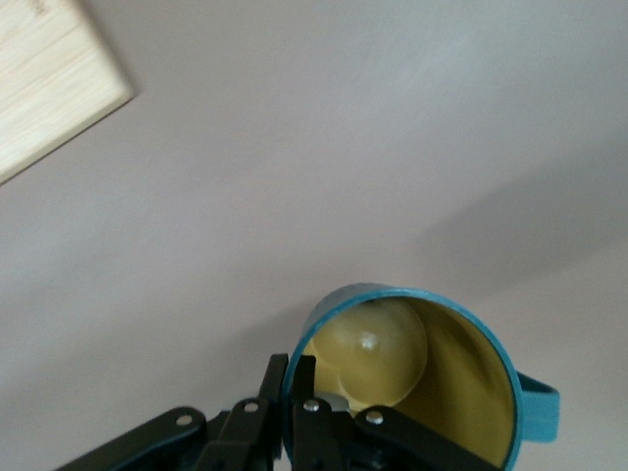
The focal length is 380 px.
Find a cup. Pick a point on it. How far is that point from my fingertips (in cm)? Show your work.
Where the fingertips would meet: pixel (291, 375), depth ≈ 16.4 cm
Cup: pixel (402, 348), depth ≈ 20.7 cm
Forward = object depth - fingertip depth = 20.7 - 16.4 = 4.3 cm
Right of the fingertips ≈ 5.8 cm
Down from the fingertips ≈ 0.1 cm
Distance = sqrt(forward^2 + right^2 + down^2) = sqrt(4.3^2 + 5.8^2 + 0.1^2) = 7.2 cm
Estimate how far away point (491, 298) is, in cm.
34.1
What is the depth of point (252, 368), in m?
0.37
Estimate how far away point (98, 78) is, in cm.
31.7
